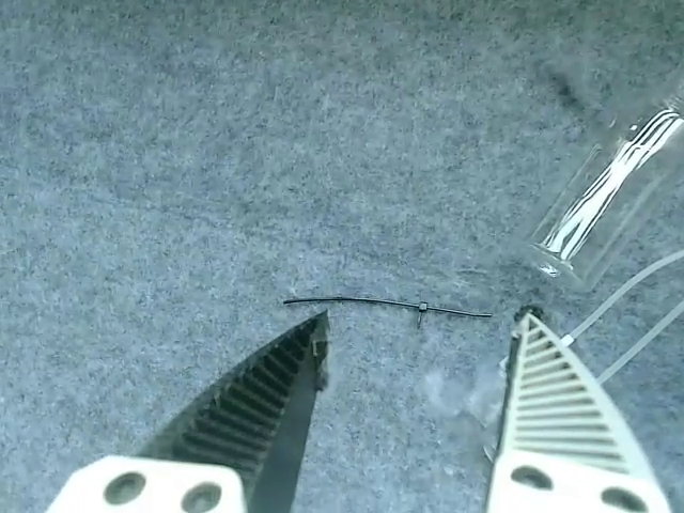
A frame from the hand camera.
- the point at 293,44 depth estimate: 10.9 inches
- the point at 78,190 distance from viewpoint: 11.8 inches
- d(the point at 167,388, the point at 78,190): 5.3 inches
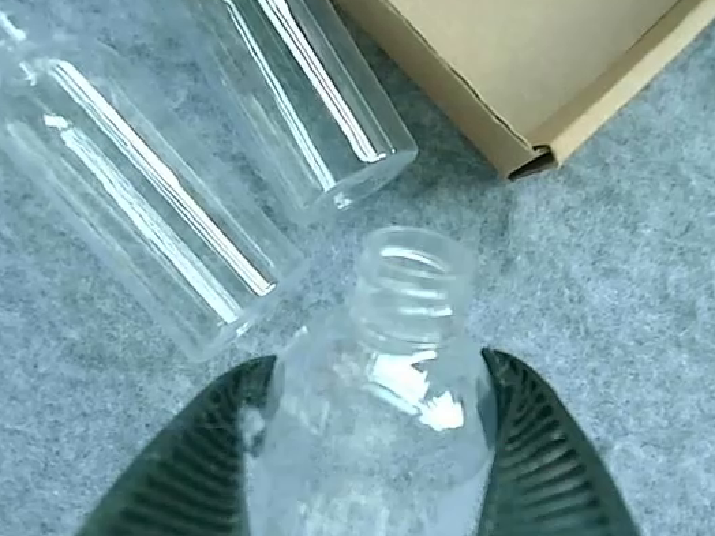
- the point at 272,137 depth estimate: 7.5 inches
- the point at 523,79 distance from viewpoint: 7.7 inches
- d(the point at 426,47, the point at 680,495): 6.4 inches
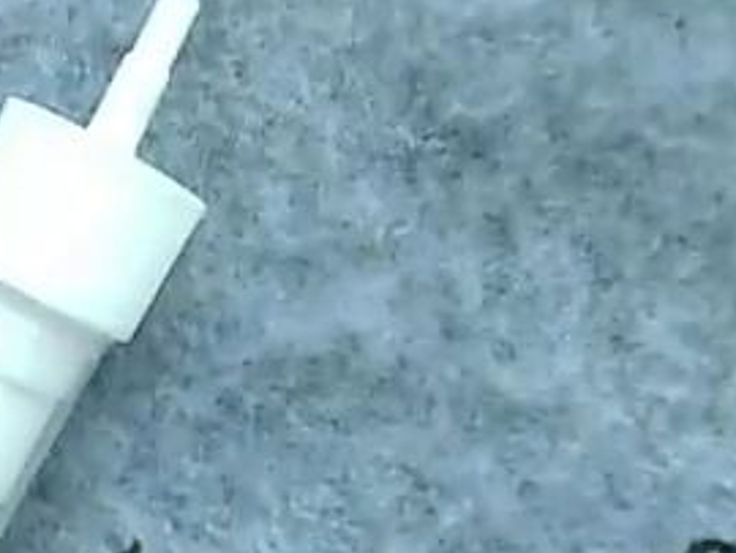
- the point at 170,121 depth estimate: 5.4 inches
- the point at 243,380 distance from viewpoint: 5.2 inches
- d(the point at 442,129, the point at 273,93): 0.7 inches
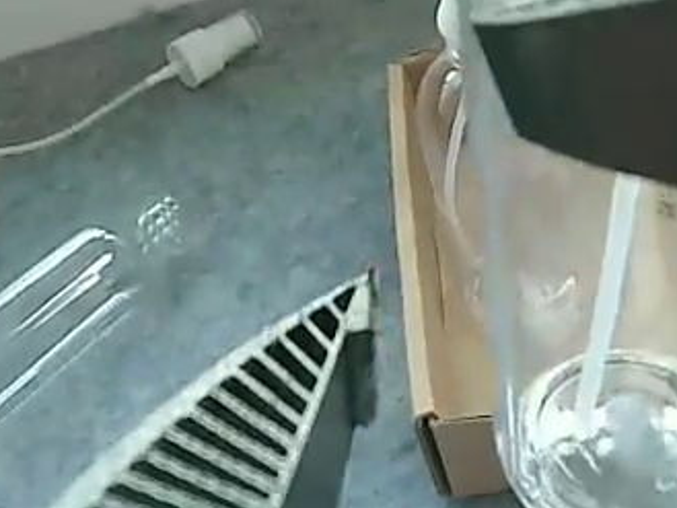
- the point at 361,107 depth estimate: 15.4 inches
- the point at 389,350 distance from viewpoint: 11.9 inches
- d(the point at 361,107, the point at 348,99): 0.3 inches
